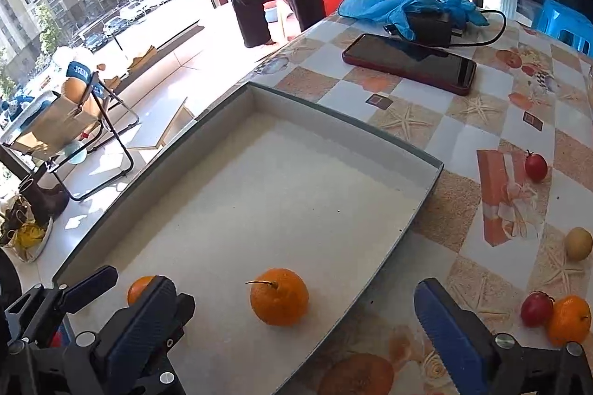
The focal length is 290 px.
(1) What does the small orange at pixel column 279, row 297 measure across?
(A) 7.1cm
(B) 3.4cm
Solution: (B) 3.4cm
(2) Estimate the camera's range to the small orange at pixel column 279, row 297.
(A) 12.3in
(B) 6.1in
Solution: (B) 6.1in
